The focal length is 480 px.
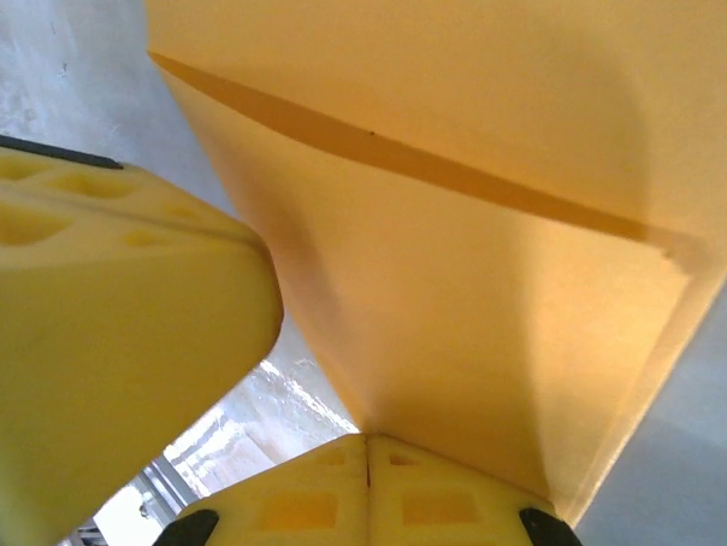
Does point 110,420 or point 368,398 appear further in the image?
point 368,398

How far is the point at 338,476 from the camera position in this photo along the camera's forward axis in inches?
2.86

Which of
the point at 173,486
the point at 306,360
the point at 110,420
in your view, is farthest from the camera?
the point at 173,486

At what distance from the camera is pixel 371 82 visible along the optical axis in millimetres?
60

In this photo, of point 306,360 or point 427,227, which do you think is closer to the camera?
point 427,227

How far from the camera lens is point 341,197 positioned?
71 mm

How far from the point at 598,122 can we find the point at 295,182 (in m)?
0.047

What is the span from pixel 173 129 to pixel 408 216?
0.069m

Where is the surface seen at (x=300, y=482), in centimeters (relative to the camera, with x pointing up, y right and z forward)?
(-3.2, -1.0, 7.1)

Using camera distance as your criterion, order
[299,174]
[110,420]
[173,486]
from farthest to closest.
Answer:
[173,486] > [299,174] > [110,420]

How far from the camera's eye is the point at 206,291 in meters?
0.057

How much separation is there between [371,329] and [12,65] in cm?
19.0

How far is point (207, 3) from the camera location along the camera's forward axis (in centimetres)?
8.0

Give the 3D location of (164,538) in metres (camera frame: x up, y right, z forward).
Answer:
(-0.033, -0.025, 0.058)

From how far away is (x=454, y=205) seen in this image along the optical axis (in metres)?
0.058

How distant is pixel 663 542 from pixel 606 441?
0.014 meters

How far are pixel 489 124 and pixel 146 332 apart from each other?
1.73 inches

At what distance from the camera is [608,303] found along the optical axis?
1.93 inches

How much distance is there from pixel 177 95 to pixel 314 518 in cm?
8.4

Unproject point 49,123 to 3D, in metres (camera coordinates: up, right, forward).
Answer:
(0.055, -0.115, 0.172)

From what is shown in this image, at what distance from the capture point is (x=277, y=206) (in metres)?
0.084

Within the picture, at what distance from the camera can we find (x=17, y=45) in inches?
6.51
